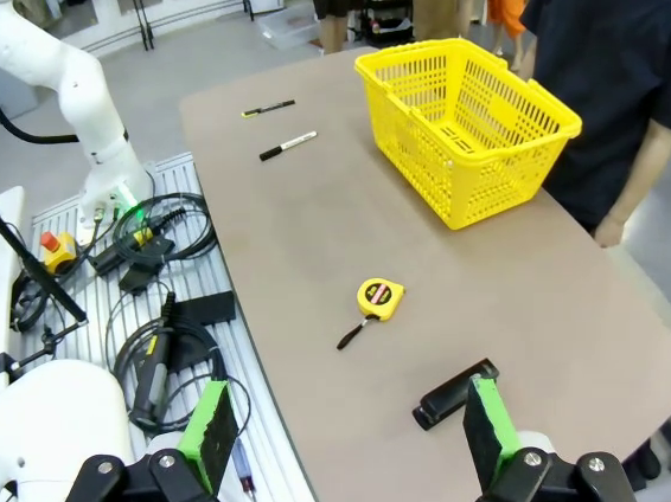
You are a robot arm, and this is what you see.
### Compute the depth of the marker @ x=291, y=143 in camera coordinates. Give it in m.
Looks like 0.878 m.

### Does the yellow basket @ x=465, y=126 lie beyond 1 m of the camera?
no

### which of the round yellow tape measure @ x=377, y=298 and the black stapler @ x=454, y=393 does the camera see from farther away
I think the round yellow tape measure.

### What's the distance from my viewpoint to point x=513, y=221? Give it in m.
0.710 m from the camera.

